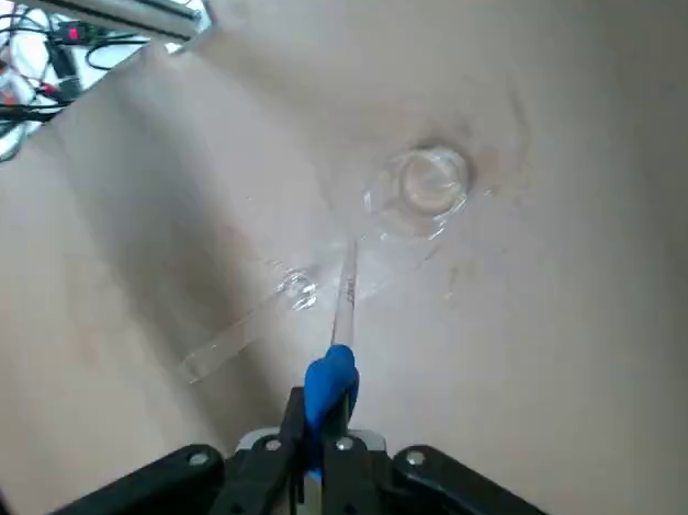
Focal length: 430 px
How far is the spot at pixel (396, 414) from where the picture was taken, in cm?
63.7 centimetres
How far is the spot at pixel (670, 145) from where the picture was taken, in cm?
42.8 centimetres
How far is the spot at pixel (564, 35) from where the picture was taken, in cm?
43.5 centimetres
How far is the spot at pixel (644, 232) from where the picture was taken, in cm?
45.8 centimetres
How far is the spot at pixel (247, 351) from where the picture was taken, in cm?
70.9 centimetres
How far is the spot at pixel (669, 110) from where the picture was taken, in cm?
42.1 centimetres
